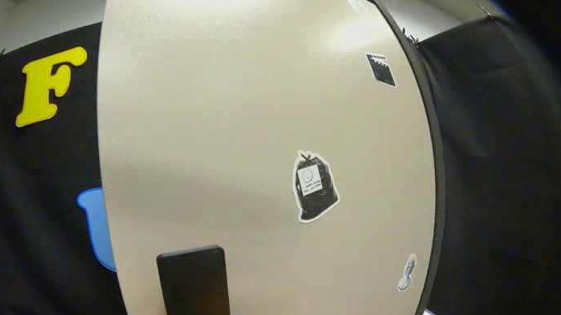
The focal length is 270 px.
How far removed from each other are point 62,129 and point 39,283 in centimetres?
56.8

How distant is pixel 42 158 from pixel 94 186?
20.9cm

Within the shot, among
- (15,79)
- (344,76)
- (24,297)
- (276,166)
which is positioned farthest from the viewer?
(15,79)

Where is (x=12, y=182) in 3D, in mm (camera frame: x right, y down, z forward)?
(-787, 30, 498)

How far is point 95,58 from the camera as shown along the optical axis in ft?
2.092

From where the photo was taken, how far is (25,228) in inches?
19.20

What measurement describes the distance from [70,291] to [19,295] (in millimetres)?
213

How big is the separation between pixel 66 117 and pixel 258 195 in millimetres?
752

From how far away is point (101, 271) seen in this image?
0.551m

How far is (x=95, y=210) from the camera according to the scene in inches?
22.71

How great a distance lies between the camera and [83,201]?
1.877 ft

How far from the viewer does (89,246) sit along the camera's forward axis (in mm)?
557

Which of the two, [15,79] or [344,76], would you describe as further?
[15,79]

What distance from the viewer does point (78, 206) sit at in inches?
22.36

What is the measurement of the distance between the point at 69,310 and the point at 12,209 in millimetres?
422

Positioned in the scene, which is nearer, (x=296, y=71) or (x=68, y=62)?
(x=296, y=71)

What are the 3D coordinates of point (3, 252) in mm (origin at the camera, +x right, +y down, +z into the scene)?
(-840, 289, 430)

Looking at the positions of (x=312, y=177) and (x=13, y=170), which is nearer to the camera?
(x=312, y=177)

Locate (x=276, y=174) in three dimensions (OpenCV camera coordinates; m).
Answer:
(-0.002, 0.012, 0.165)

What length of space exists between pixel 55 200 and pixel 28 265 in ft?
0.890

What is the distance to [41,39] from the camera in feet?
1.896

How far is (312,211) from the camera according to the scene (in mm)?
172

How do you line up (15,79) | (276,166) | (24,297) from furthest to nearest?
(15,79) > (24,297) > (276,166)
